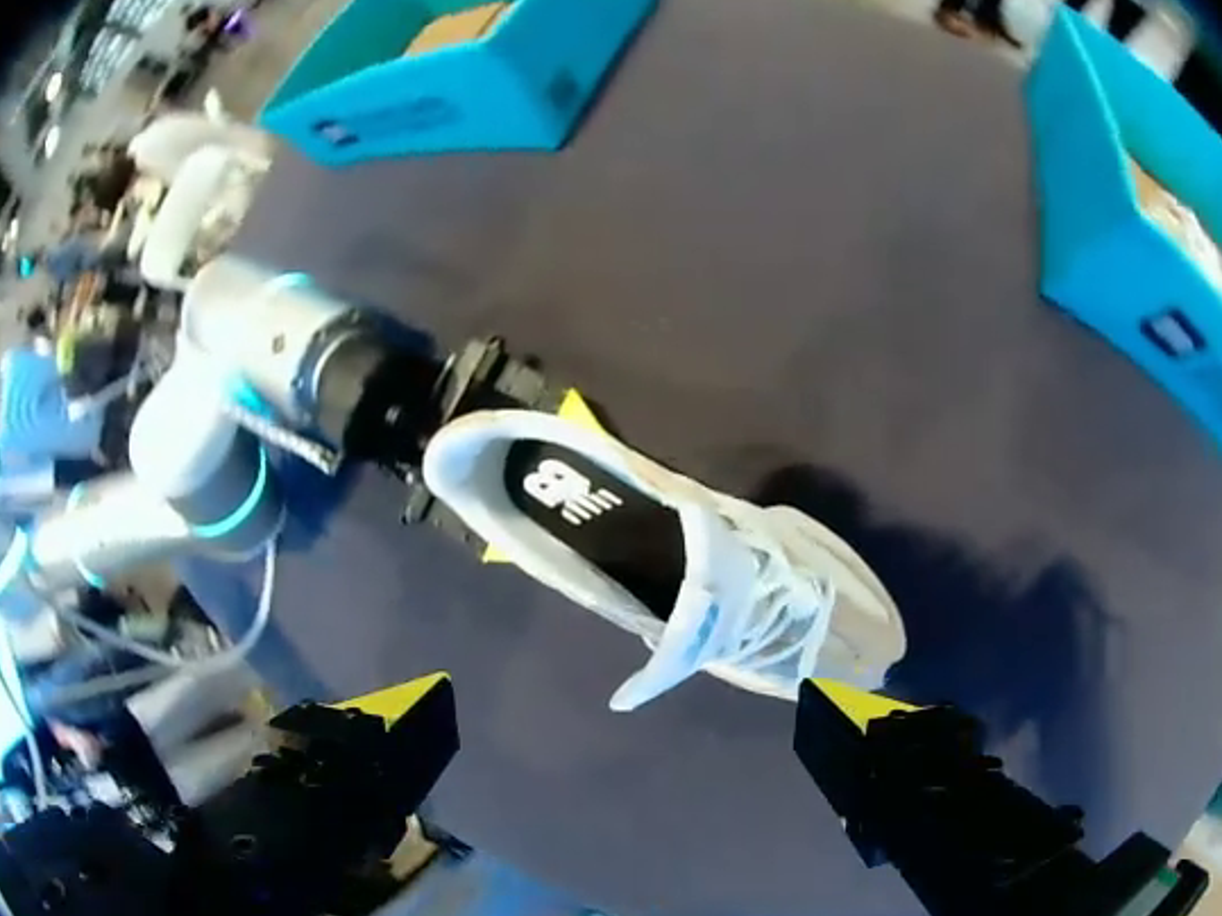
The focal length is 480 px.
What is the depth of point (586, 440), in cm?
23.5
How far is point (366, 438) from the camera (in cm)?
22.7
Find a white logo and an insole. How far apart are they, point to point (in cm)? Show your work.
White logo: pixel (554, 484), depth ≈ 28.9 cm
Insole: pixel (613, 524), depth ≈ 28.2 cm
Difference in the image plane ≈ 4.4 cm
Depth difference = 28.9 - 28.2 = 0.7 cm
Total distance = √(difference in the image plane² + depth difference²) = √(4.4² + 0.7²) = 4.5 cm
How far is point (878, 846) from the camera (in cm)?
6.3
